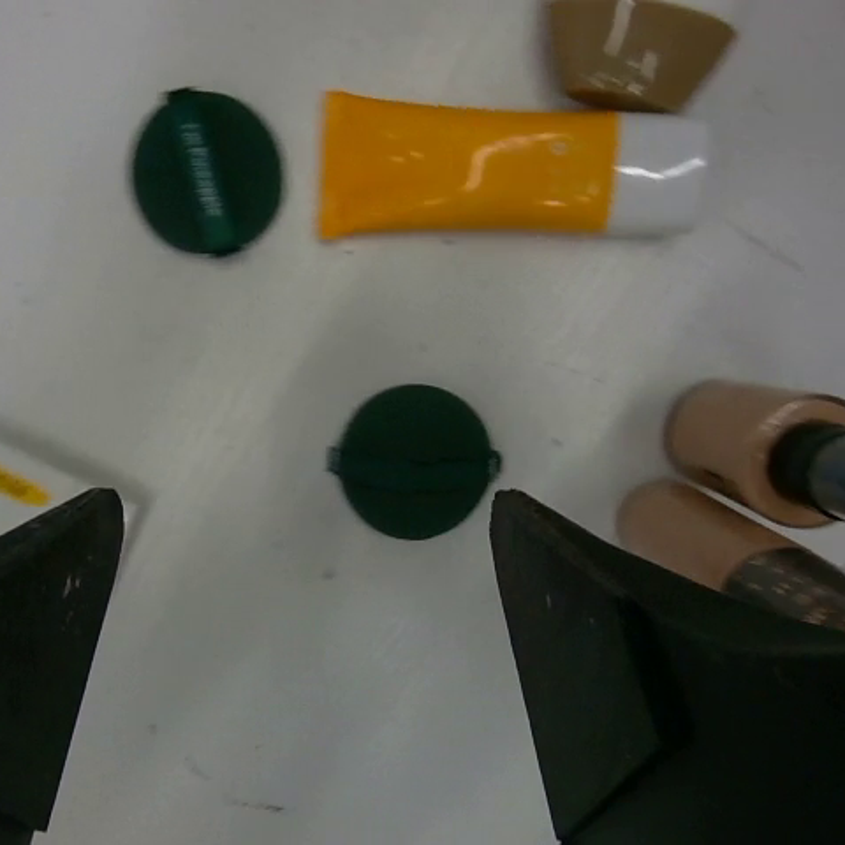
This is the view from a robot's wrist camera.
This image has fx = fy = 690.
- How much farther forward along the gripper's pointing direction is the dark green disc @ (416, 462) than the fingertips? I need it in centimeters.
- approximately 5.8 centimeters
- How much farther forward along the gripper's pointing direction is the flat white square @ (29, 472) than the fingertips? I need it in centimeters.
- approximately 5.7 centimeters
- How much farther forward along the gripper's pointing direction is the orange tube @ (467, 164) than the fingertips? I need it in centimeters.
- approximately 11.2 centimeters
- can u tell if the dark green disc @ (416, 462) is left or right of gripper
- right
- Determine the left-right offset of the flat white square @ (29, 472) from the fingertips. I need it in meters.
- left: 0.098 meters
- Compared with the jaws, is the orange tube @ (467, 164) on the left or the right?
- right
